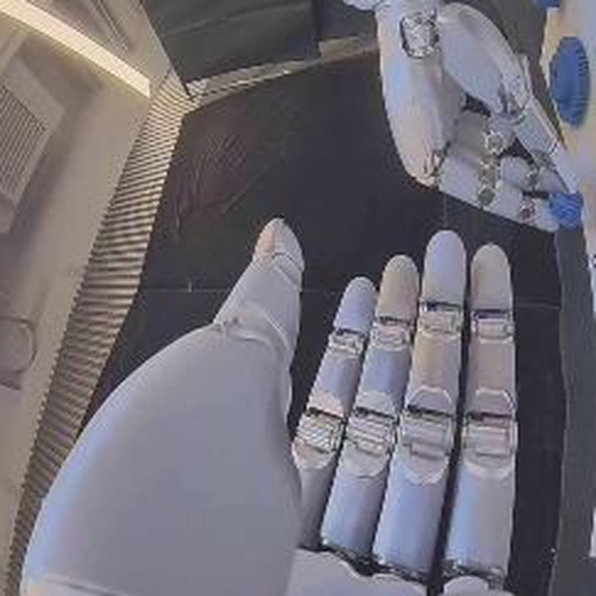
Question: Tell me the distance between the surface at <8, 459> and the surface at <170, 315>. (Unit: cm) Round it.
Answer: 140 cm

Question: quick q: the surface at <96, 298> farther from cam than the surface at <170, 315>?
Answer: yes

Question: Say whether the surface at <8, 459> is located less than 80 cm from the camera that shot this.
Answer: no

Question: What's the depth of the surface at <244, 57> in this frame? (Unit: cm) Round it.
Answer: 120 cm

Question: Which lies at a shorter distance from the camera: the surface at <543, 317> or the surface at <182, 20>?
Answer: the surface at <543, 317>

Question: At what distance from the camera does the surface at <106, 378> appear? (Unit: cm) Round it.
Answer: 104 cm

Question: Distance of the surface at <244, 57> relative to the surface at <106, 378>? (Unit: cm) Round it.
Answer: 112 cm

